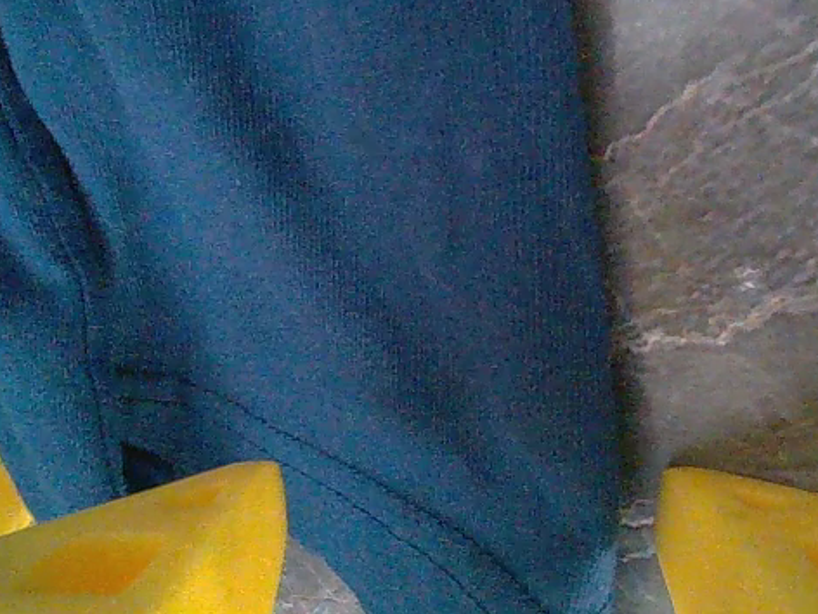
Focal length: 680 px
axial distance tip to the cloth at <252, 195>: 1.0 in
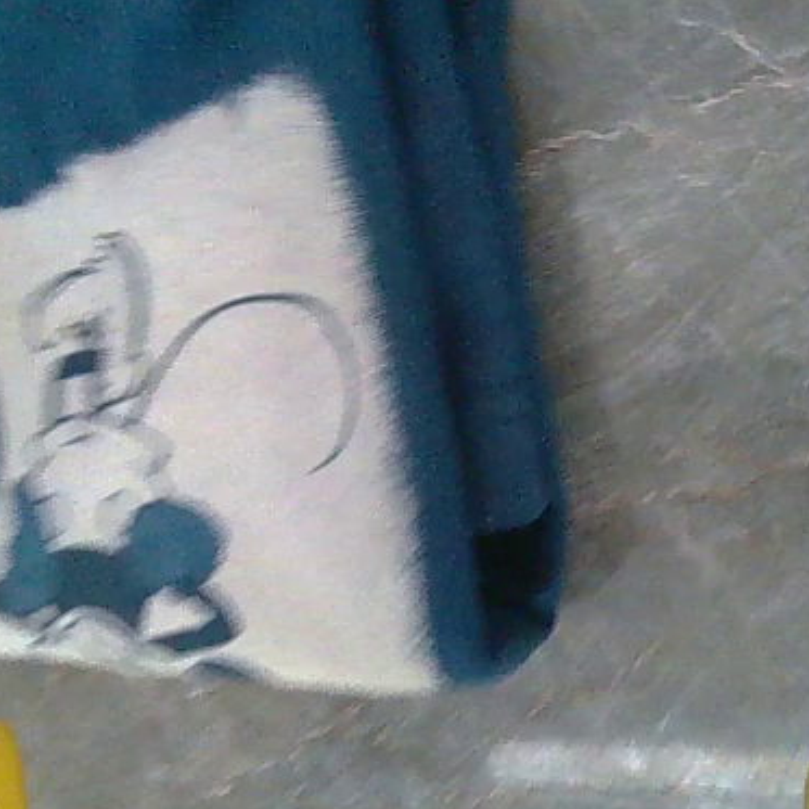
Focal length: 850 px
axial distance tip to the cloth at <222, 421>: 3.0 in
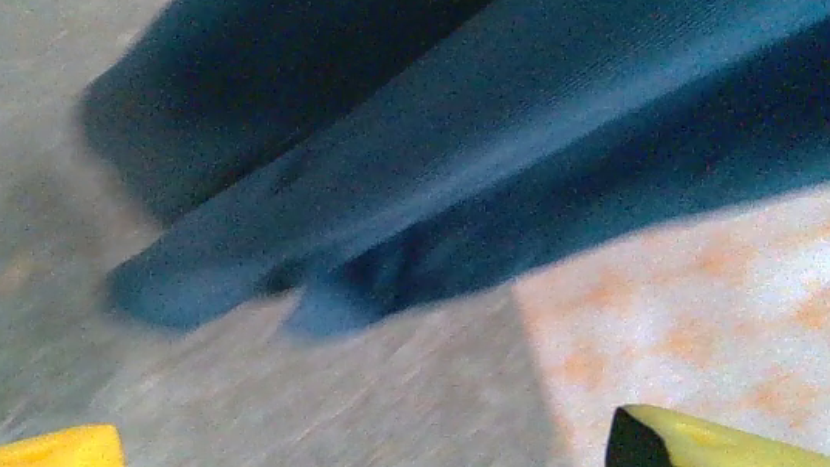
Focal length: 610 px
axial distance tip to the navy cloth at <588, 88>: 1.8 in
